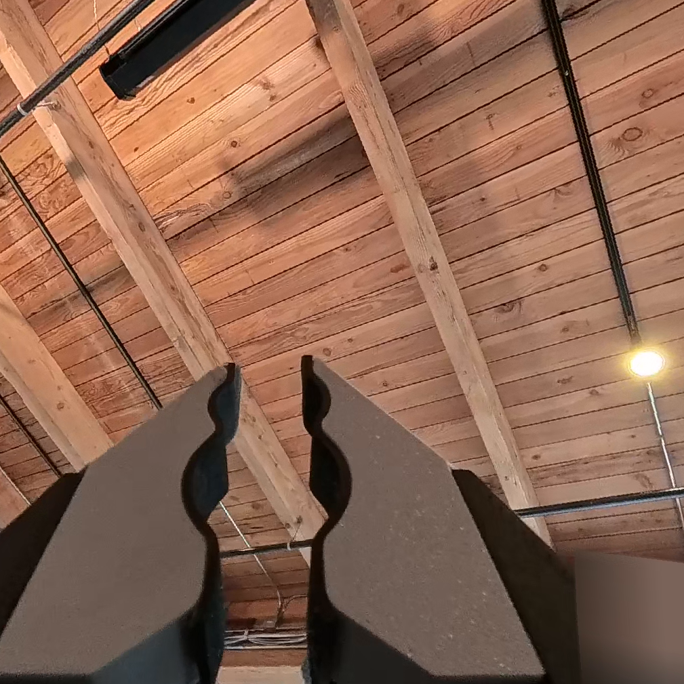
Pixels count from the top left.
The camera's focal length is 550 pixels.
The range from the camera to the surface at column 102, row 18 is 2.44 m.
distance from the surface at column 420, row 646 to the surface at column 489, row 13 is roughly 2.41 m
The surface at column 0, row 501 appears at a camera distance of 3.87 m.
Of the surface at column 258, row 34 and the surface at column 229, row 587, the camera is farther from the surface at column 229, row 587.
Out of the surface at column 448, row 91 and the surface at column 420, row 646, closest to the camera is the surface at column 420, row 646.
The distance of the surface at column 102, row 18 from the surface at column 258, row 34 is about 0.73 m.
